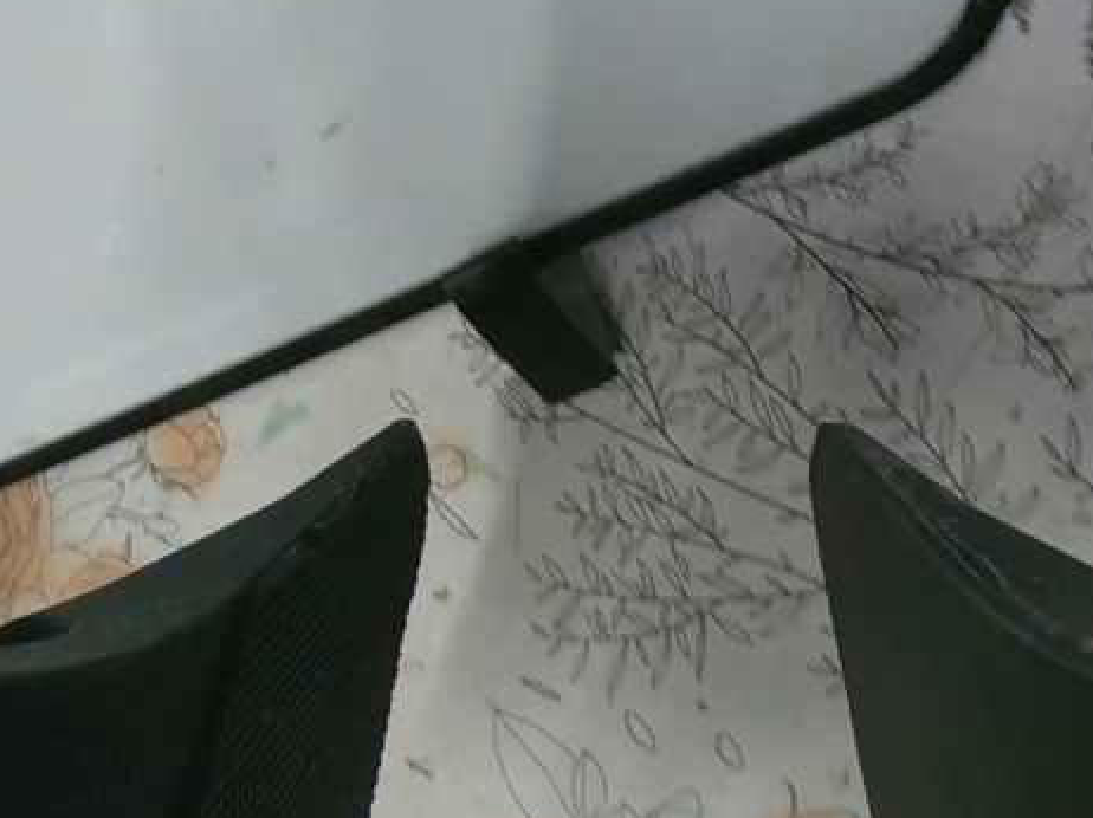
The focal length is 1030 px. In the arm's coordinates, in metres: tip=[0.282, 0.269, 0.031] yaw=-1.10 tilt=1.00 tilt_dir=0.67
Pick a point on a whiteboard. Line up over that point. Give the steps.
Whiteboard: at (133, 39)
Spot straight below the gripper: (668, 444)
Gap right in the picture ≈ -0.045 m
Gap up in the picture ≈ 0.050 m
Picture right, in the arm's axes = (cos(yaw), sin(yaw)) = (cos(-1.10), sin(-1.10)) = (0.454, -0.891)
Picture up, in the arm's axes = (-sin(yaw), cos(yaw)) = (0.891, 0.454)
Move = gap right × picture right + gap up × picture up = -0.045 × (0.454, -0.891) + 0.050 × (0.891, 0.454) = (0.024, 0.063) m
New position = tip + move = (0.282, 0.269) + (0.024, 0.063) = (0.306, 0.332) m
Distance to move = √(0.024² + 0.063²) = 0.067 m
Lined up before moving (within 0.02 m)? 0.067 ≥ 0.02, so no
